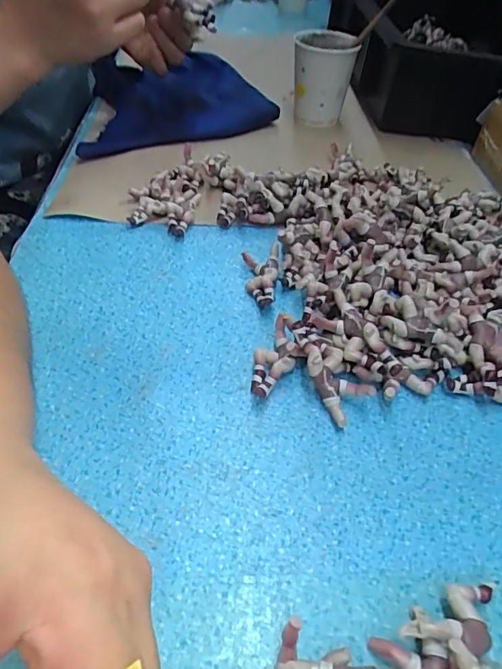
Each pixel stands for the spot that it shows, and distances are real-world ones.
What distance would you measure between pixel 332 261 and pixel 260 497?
17.4 centimetres

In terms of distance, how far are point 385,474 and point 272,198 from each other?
0.833 feet

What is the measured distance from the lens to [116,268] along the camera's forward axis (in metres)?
0.377

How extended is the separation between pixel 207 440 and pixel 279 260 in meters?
0.164

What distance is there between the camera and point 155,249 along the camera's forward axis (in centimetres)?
39.5

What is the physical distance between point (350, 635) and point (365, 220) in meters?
0.275

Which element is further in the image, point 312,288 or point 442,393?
point 312,288

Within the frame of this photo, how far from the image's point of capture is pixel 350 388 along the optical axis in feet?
0.936

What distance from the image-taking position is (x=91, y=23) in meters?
0.398

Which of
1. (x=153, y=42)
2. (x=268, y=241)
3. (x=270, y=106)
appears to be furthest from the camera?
(x=270, y=106)

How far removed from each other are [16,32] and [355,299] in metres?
0.347

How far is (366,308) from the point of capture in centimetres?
31.8

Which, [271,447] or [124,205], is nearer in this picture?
[271,447]

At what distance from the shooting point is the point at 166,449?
0.875 feet

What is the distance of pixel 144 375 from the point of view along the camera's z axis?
0.301m

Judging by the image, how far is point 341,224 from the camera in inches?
14.98

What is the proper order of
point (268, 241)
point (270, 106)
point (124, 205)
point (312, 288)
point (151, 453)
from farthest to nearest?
point (270, 106)
point (124, 205)
point (268, 241)
point (312, 288)
point (151, 453)

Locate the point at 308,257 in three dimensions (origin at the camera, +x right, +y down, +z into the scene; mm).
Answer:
(43, -58, 370)

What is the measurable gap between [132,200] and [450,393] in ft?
1.023

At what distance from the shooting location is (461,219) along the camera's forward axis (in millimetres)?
385

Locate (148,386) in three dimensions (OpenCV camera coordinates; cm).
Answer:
(-6.1, 3.1, 29.4)

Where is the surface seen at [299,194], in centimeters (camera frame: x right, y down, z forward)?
(4.1, -12.0, 41.9)
